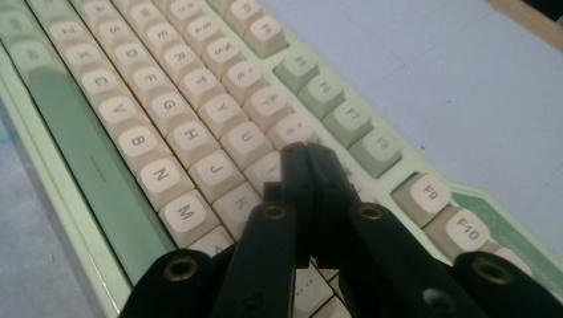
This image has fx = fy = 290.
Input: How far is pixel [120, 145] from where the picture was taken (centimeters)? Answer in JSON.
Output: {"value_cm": 11.7}
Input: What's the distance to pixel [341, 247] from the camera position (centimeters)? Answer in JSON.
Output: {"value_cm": 7.7}
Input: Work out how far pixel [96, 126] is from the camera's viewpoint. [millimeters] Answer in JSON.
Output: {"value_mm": 123}
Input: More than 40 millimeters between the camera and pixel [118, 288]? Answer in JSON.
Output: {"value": true}
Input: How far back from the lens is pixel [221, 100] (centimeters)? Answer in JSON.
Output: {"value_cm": 13.3}
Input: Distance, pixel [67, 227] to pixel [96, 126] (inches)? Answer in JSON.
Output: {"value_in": 1.7}
